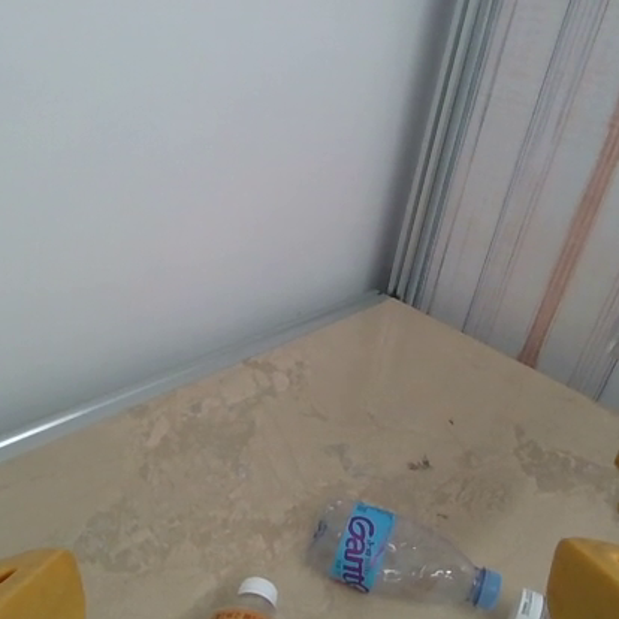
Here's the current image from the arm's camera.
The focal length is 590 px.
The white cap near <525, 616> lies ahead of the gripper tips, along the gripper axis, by 25.2 centimeters.
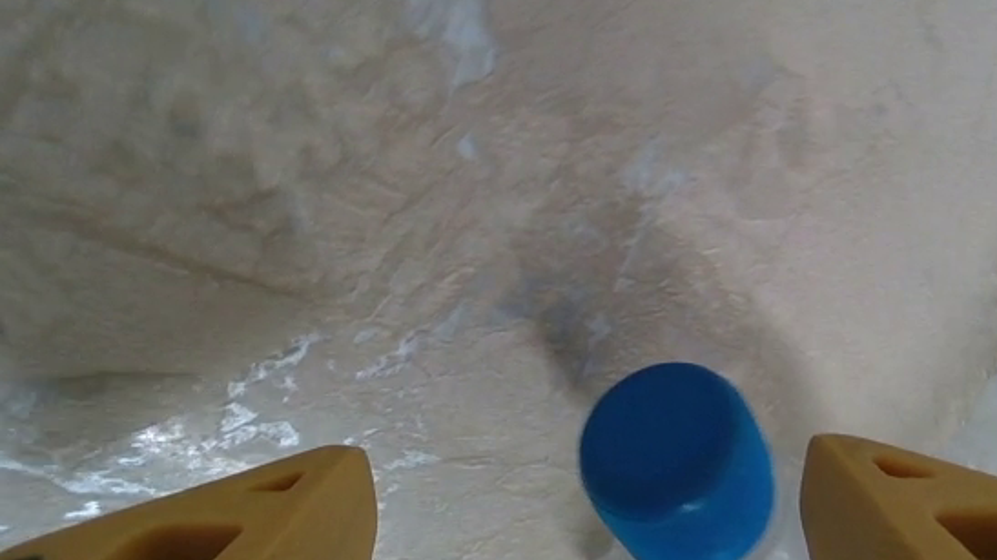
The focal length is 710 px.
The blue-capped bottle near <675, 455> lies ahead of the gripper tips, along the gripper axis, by 1.2 centimeters.
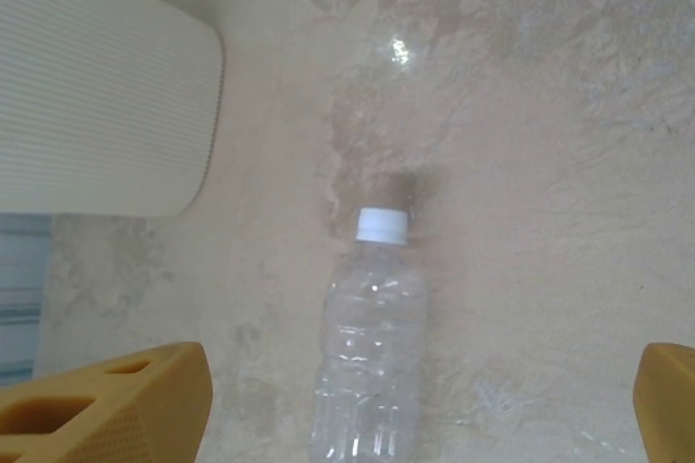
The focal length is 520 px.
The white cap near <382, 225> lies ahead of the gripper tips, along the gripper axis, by 19.8 centimeters.
